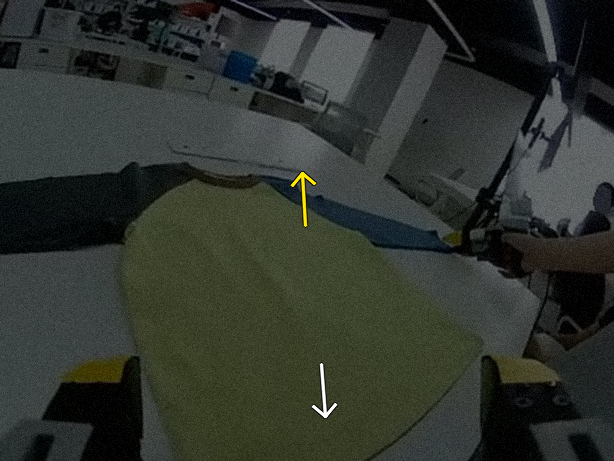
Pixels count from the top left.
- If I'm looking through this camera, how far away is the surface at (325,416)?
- Approximately 0.19 m
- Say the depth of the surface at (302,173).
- Approximately 0.68 m
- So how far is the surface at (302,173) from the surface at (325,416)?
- Approximately 0.55 m
